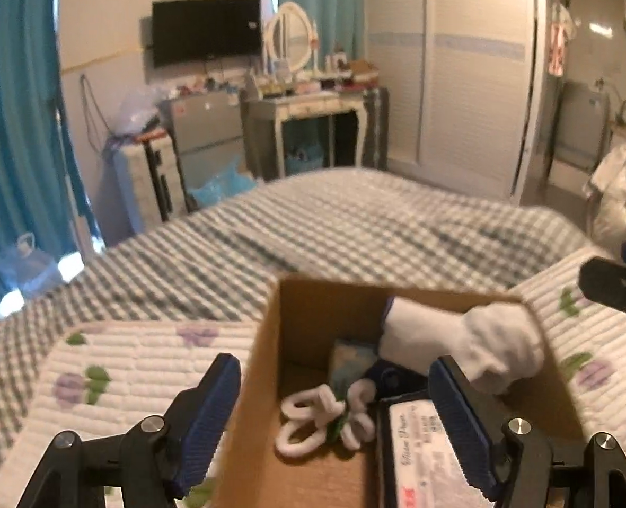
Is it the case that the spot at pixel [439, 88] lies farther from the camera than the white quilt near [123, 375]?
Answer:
yes
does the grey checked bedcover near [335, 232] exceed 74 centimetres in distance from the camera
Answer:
no
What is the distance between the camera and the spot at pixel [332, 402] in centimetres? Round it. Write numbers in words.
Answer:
twenty-three centimetres
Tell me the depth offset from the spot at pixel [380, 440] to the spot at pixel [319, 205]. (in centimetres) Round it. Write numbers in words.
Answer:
thirty-five centimetres
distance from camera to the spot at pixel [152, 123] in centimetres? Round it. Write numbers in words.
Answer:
one hundred forty centimetres
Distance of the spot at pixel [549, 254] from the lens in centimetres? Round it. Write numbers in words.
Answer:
thirty-five centimetres
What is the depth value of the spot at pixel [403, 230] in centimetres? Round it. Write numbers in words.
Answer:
forty-eight centimetres
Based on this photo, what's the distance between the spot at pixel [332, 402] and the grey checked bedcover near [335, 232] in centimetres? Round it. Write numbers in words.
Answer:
thirty centimetres
